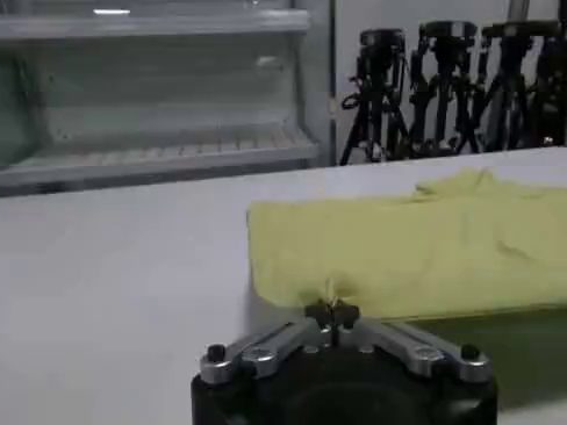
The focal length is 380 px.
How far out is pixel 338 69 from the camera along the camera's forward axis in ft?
5.37

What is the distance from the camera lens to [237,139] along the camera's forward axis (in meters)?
1.32

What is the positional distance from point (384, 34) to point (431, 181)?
717 mm

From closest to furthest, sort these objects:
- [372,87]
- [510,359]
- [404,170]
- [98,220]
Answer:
[510,359]
[98,220]
[404,170]
[372,87]

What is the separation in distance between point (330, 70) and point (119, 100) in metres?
0.81

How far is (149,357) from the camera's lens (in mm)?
319

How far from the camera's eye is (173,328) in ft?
1.15

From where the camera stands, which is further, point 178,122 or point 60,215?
point 178,122

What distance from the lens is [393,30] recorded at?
45.23 inches

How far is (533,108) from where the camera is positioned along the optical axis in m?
1.35

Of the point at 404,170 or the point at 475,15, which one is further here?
the point at 475,15

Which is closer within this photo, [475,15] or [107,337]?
[107,337]

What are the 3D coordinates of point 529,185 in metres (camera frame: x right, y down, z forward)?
(0.415, -0.046, 0.620)

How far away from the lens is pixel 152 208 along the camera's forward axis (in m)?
0.62

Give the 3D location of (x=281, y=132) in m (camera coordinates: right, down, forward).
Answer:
(-0.004, -0.282, 1.368)

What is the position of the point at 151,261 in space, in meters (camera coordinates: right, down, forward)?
(-0.155, 0.059, 0.463)

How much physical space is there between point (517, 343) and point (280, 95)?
133.0cm

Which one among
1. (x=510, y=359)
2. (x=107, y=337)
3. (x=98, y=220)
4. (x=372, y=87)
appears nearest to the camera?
(x=510, y=359)

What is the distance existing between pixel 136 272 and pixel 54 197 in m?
0.35

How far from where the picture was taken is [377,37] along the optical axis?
1.22 metres

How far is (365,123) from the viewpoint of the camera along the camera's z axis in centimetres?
140.6

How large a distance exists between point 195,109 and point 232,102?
0.14 meters

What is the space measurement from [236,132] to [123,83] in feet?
1.41
